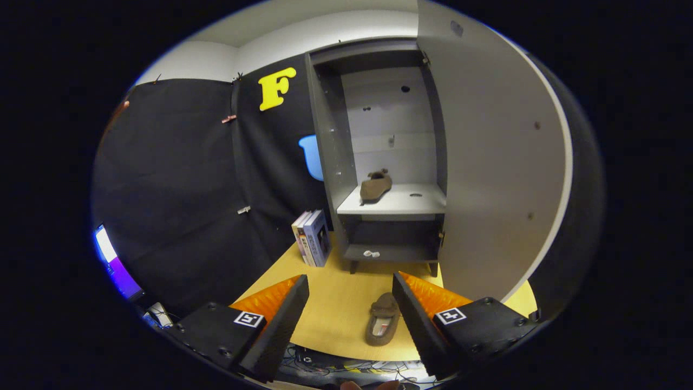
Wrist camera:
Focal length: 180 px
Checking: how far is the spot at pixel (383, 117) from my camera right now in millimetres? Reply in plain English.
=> 641 millimetres, roughly.
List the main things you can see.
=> Cabinet, two brown shoes, books, letters, black fabric, table, gripper fingers
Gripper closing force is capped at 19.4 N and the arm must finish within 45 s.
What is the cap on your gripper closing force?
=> 19.4 N
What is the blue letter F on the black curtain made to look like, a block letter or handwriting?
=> A block letter, but the F is yellow, not blue.
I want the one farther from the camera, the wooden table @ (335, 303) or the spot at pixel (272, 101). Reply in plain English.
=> I'd go with the spot at pixel (272, 101).
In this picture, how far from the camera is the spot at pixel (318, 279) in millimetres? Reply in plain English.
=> It's roughly 659 millimetres from the lens.
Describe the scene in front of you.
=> An open grey cabinet with a white interior stands on a light yellow wooden surface, with one brown shoe on its shelf and another on the surface in front. Some books stand to the left of the cabinet, and black fabric with large coloured letters hangs behind them. Your two gripper fingers, with orange parts and black-and-white markers, reach in from the bottom.
